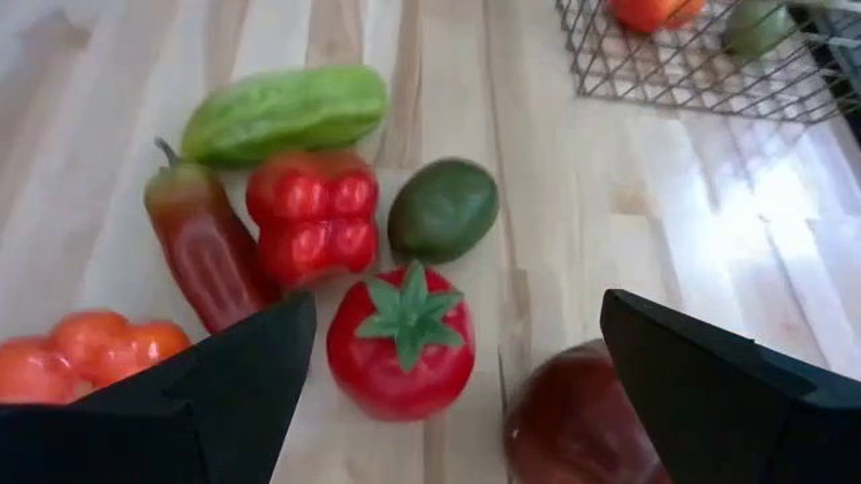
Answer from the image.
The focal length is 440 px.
Which image half, right or left, should the arm drop a lid in so it is on the other side from the maroon fruit at column 579, row 417?
left

Treating the picture as a map oriented with north at the top, which is further south: the tomato at column 401, row 342 or the maroon fruit at column 579, row 417?
the maroon fruit

With left and right reversed by mistake, which of the tomato at column 401, row 342 or the maroon fruit at column 579, row 417 would be picked as 'the one on the left'?
the maroon fruit

